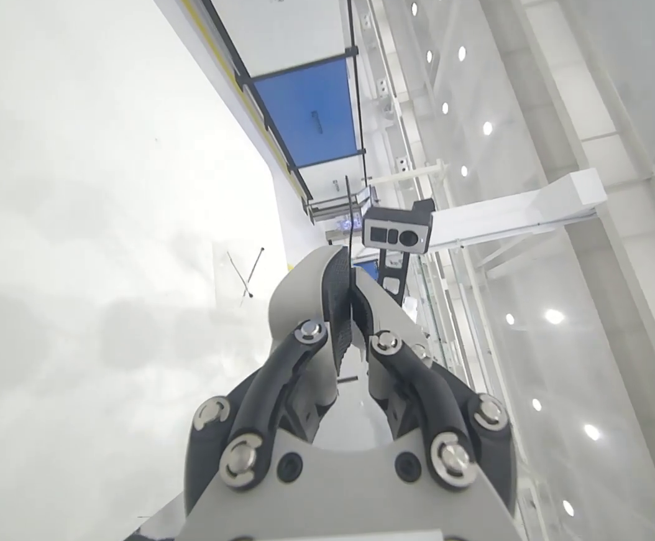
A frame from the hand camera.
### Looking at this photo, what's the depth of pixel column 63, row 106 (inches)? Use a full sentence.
The z-distance from the camera to pixel column 63, row 106 is 8.9 in.

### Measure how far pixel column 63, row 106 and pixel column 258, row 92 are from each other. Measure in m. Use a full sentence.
Measured point to point, pixel column 63, row 106 and pixel column 258, row 92 are 2.535 m apart.

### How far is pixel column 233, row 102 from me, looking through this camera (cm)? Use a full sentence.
Pixel column 233, row 102 has a depth from the camera of 228.4 cm.

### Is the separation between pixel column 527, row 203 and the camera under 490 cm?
Yes

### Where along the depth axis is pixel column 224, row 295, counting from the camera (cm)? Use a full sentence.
Pixel column 224, row 295 is at a depth of 43.8 cm.

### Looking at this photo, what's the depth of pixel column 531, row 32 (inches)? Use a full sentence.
Looking through the camera, pixel column 531, row 32 is about 91.9 in away.

